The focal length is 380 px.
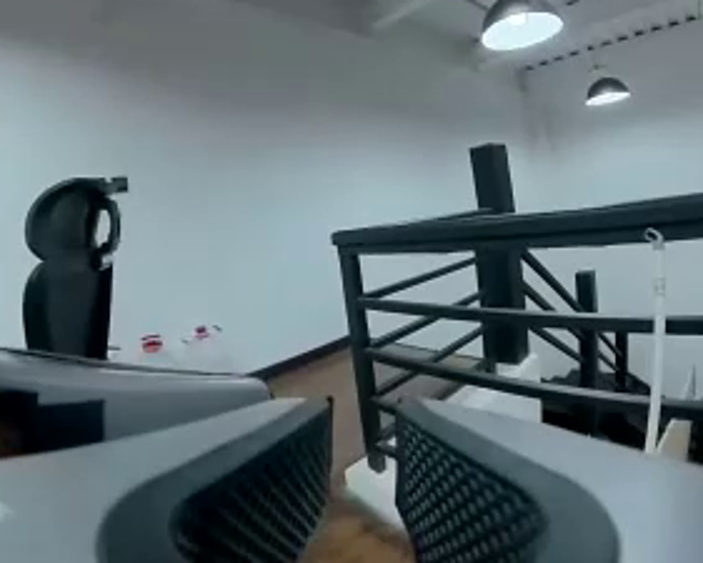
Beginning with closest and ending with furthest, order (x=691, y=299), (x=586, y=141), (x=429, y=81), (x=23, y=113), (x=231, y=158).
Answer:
1. (x=23, y=113)
2. (x=231, y=158)
3. (x=429, y=81)
4. (x=691, y=299)
5. (x=586, y=141)

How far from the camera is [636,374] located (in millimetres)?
4757

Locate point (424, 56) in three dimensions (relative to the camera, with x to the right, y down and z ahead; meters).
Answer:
(0.746, -2.289, 3.365)

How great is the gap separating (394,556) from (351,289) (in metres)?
0.853

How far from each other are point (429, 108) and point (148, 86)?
2.613 m

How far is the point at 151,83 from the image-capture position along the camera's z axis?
1.863 meters

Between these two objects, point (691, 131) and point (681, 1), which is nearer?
point (681, 1)

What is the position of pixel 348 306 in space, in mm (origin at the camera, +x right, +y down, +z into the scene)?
(-9, 84, 1257)

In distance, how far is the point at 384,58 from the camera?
301.3cm

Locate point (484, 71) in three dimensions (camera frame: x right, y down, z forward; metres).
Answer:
(1.715, -2.656, 4.164)

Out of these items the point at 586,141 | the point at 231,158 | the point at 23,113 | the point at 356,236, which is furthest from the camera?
the point at 586,141

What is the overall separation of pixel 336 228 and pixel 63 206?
2243 mm

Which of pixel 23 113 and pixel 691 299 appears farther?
pixel 691 299

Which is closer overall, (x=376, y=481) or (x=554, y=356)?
(x=376, y=481)

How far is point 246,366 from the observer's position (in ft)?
7.932

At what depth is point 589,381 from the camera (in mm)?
2968

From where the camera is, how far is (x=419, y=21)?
330.9cm

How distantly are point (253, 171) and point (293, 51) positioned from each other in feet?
3.293

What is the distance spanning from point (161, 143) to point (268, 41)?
110.0 centimetres

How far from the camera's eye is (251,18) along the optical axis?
2188 millimetres

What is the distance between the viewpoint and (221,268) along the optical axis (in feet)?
7.450

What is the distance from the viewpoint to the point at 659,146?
3915 mm

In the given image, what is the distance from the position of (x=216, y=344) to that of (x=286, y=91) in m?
1.771
